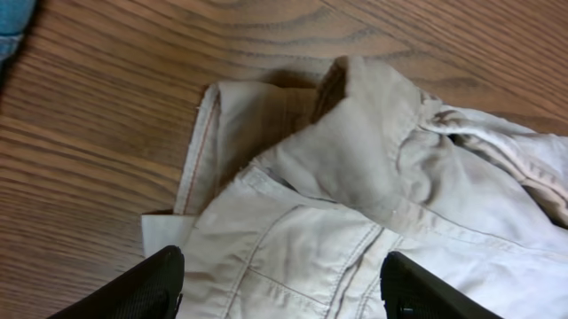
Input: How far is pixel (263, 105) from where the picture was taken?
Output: Roughly 17 cm.
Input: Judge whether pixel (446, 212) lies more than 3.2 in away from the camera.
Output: Yep.
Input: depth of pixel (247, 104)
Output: Looks like 17 cm.
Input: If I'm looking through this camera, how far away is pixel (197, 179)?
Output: 18 cm.
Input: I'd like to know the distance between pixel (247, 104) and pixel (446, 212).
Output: It comes to 12 cm.
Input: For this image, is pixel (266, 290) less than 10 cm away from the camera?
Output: Nope.
